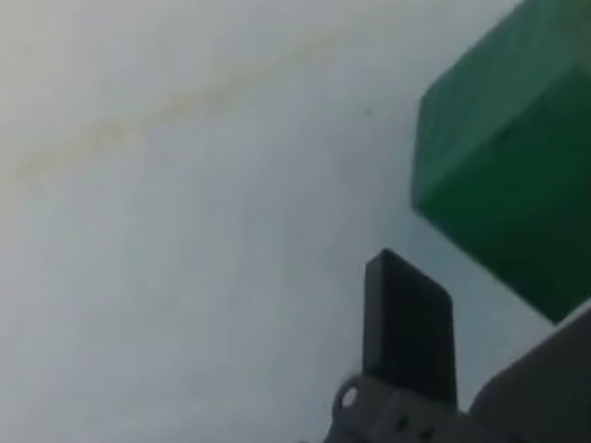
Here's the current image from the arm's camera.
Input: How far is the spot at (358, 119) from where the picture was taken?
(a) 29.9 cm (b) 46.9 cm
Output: (a) 29.9 cm
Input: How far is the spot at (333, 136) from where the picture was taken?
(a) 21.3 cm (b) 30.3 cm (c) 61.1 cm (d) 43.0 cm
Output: (b) 30.3 cm
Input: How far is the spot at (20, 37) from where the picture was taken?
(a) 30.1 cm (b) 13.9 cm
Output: (a) 30.1 cm
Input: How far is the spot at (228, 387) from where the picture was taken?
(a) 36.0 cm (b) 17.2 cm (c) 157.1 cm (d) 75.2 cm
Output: (a) 36.0 cm
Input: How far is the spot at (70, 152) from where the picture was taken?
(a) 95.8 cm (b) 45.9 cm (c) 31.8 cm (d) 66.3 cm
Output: (c) 31.8 cm
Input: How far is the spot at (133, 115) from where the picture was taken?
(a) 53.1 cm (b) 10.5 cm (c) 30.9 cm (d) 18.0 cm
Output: (c) 30.9 cm
